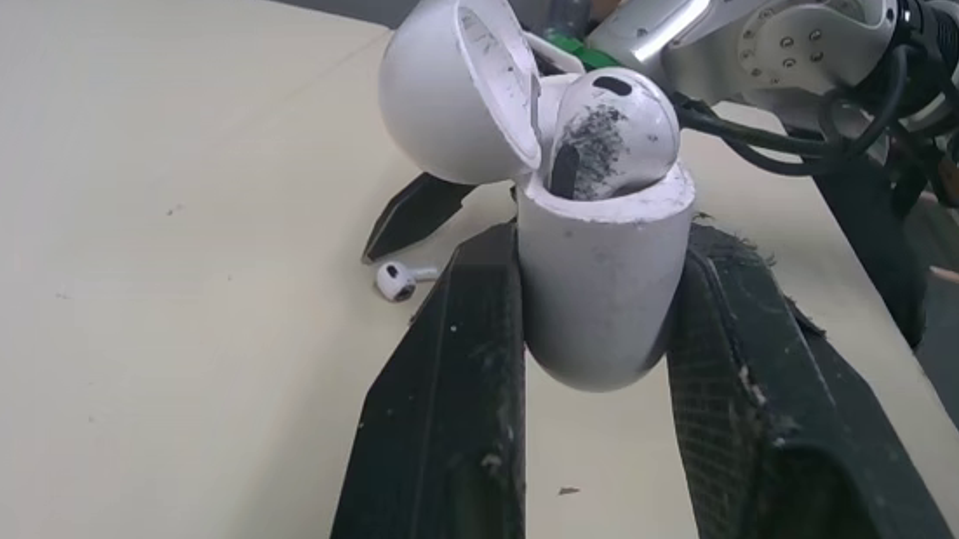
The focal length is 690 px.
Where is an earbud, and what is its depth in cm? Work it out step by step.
Position in the image: (616, 136)
Endpoints: (555, 128), (678, 145)
Span in pixels = sqrt((678 - 555)**2 + (145 - 128)**2) = 124 px
True span ~ 1.4 cm
Distance = focal length * true span / span in pixels = 690 * 1.4 / 124 = 7.8 cm
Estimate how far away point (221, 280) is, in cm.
27.9
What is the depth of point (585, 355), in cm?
7.9
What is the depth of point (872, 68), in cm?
28.7
